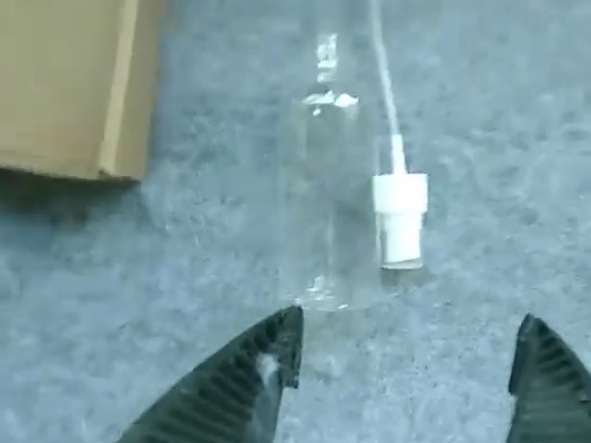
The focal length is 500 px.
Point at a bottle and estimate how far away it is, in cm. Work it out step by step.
Pixel: (328, 268)
Opposite edges: (329, 28), (329, 310)
Size in the image = 310 - 28 = 282 px
Physical size: about 12.9 cm
Distance from the camera = focal length * physical size / size in the image = 500 * 12.9 / 282 = 22.9 cm
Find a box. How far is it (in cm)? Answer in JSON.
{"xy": [70, 30], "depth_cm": 21.5}
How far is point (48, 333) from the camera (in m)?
0.22
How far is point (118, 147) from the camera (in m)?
0.18
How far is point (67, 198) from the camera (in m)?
0.22
